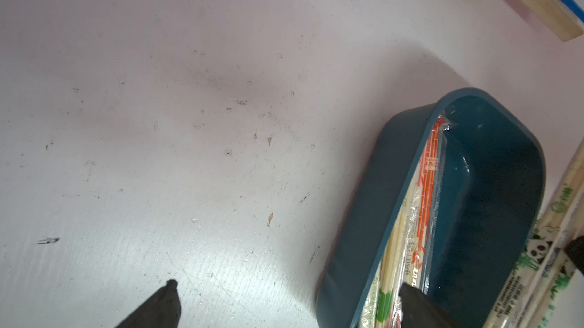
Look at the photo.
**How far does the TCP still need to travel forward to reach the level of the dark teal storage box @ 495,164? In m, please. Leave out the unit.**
0.157

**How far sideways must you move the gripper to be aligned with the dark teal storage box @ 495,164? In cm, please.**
21.9 right

